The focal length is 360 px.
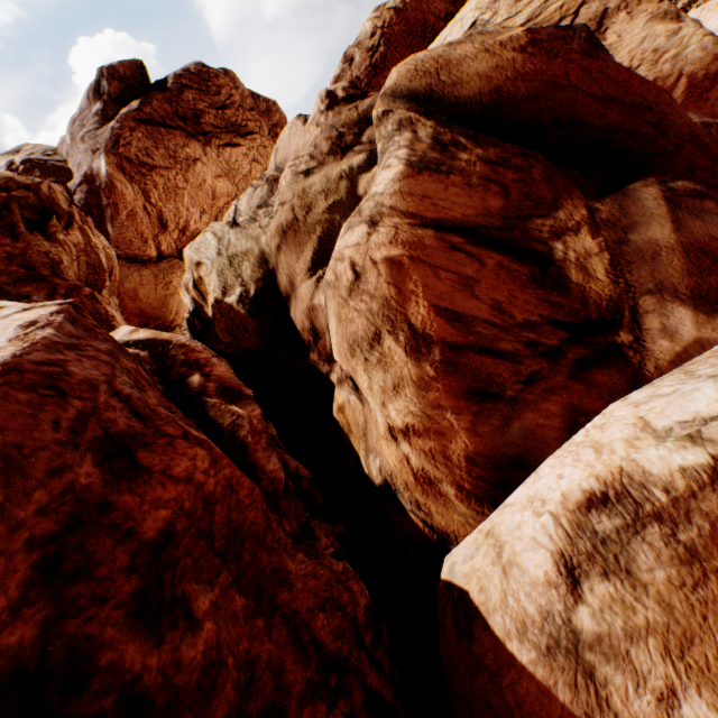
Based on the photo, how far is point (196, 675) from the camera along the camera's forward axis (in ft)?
7.55

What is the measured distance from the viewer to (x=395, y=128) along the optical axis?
7.29 meters

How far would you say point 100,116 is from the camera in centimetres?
2559

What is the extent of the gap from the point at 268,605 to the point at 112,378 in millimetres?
2596

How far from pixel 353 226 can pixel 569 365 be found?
4.00m

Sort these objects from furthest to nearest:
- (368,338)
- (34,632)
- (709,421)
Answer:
(368,338) → (709,421) → (34,632)

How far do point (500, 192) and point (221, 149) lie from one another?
2787cm

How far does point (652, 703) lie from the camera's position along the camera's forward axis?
2.42 m

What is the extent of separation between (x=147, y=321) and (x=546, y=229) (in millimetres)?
26366

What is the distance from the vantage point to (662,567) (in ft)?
8.35

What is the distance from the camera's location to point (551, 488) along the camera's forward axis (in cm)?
304

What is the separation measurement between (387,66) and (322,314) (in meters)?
54.4

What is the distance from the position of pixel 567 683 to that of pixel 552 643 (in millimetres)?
267

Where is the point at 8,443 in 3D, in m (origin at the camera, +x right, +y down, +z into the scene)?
(-2.01, 0.49, 2.06)

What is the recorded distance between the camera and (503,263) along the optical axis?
6.01m

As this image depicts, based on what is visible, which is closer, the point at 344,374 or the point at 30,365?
the point at 30,365

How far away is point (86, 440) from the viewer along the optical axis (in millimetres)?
2422

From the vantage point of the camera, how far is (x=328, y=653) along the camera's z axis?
363cm

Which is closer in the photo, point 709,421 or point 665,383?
point 709,421

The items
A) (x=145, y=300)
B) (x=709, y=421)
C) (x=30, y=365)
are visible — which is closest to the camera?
(x=30, y=365)

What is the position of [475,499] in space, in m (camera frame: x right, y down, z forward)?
(1.57, 1.91, 4.86)

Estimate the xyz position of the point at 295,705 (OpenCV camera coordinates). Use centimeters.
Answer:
(-54, 295, 306)
